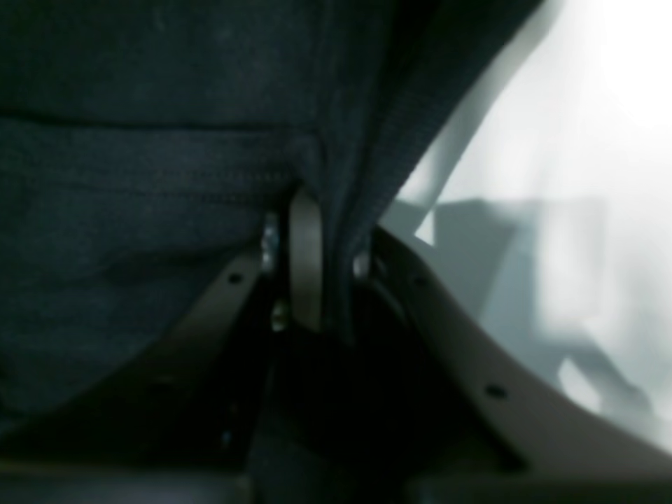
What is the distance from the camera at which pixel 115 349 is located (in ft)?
0.48

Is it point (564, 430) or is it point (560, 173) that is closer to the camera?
point (564, 430)

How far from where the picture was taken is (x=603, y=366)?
0.362ft

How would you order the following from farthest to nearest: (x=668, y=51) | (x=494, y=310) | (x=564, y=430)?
(x=494, y=310)
(x=668, y=51)
(x=564, y=430)

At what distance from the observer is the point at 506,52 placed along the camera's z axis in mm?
93

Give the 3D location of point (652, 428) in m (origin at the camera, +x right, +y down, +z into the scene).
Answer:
(0.091, 0.051, 0.112)

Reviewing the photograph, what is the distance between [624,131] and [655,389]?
7.2 centimetres

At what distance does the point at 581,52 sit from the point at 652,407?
0.10 m

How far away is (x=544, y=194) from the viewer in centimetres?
10.1

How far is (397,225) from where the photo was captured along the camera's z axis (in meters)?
0.12

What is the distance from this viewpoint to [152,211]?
12.5 centimetres

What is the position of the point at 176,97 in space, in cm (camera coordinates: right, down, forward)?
(-4.9, -4.7, 11.6)

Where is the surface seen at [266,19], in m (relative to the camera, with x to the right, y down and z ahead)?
(-0.019, -0.063, 0.104)

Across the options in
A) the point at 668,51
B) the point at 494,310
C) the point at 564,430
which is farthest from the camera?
the point at 494,310

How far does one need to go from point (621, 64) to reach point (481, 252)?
0.05 metres

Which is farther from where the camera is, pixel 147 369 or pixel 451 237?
pixel 451 237

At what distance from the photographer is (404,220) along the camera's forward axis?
0.12 m

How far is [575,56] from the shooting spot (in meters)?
0.09

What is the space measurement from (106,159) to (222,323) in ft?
0.29

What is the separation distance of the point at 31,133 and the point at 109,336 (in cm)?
7.7

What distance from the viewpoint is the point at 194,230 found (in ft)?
0.41

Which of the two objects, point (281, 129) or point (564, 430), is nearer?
point (564, 430)

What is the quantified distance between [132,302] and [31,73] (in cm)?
8.3
